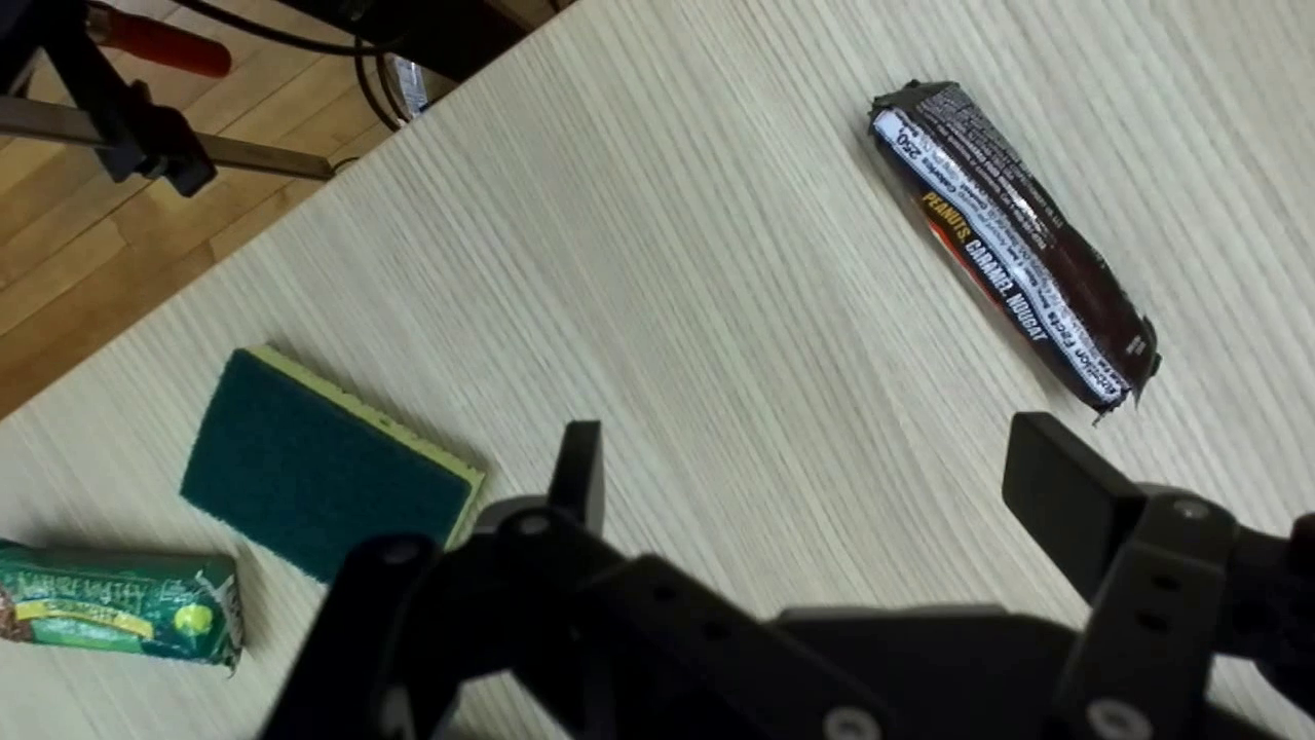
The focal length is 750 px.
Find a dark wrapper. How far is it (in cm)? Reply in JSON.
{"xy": [1012, 247], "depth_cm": 23.0}
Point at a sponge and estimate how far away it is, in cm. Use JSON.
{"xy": [328, 467], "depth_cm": 29.3}
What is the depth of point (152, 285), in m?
1.24
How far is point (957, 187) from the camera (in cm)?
22.9
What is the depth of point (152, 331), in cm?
31.9
